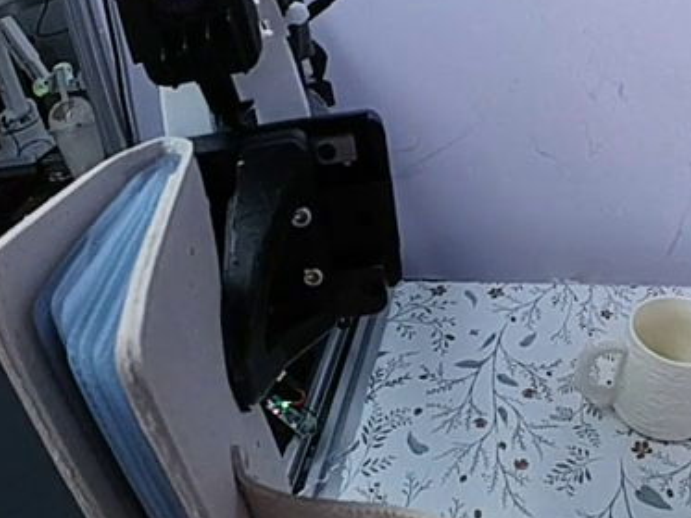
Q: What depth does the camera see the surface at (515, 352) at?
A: 591 millimeters
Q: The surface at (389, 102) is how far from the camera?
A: 677 millimeters
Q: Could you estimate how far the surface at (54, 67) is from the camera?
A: 1143 millimeters
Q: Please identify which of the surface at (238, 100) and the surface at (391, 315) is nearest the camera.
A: The surface at (238, 100)
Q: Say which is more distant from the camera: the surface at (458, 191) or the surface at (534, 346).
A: The surface at (458, 191)
